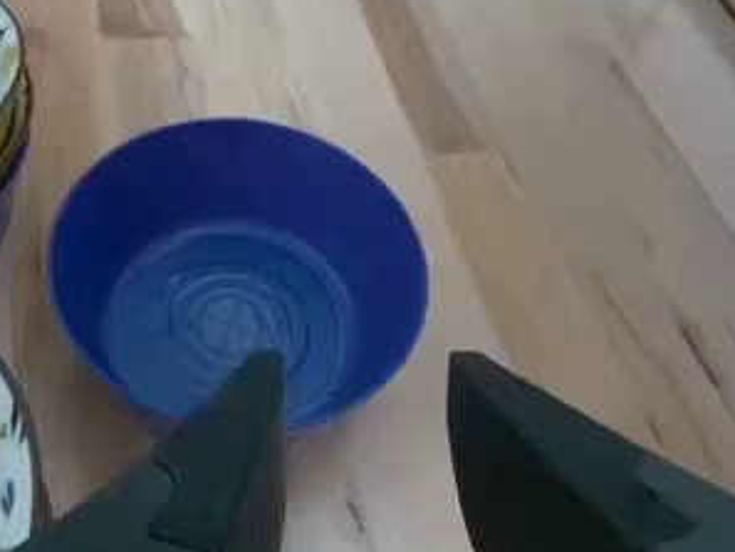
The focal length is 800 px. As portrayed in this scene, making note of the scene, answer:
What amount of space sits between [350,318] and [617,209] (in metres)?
0.147

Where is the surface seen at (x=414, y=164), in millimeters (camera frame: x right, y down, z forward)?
(20, -50, 358)

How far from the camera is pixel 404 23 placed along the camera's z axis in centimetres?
41.6

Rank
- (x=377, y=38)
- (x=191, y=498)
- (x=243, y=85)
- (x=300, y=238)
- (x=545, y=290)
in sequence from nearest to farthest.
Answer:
(x=191, y=498) → (x=300, y=238) → (x=545, y=290) → (x=243, y=85) → (x=377, y=38)

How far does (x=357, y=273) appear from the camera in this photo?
11.71 inches

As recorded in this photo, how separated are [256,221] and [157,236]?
39 millimetres

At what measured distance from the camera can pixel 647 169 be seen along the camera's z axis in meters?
0.391

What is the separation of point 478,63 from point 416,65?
3.4 cm

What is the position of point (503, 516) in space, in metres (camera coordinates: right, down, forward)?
(0.014, 0.025, 0.088)

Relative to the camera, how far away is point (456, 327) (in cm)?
31.3

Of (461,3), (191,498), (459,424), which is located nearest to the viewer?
(191,498)

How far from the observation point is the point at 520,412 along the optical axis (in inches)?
3.44

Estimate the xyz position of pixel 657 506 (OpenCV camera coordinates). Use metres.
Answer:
(0.023, 0.018, 0.068)

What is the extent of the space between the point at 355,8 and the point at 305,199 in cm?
15.8

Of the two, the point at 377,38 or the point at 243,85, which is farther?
the point at 377,38

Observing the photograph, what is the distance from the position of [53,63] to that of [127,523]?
12.94 inches

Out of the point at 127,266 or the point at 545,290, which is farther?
the point at 545,290

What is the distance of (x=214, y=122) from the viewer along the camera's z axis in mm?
281

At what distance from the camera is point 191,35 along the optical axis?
0.374m

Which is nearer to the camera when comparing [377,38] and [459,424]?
[459,424]

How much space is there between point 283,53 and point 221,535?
0.346m

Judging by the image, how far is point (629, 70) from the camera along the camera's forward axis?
435 millimetres

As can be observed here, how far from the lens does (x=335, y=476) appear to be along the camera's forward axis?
0.877 ft
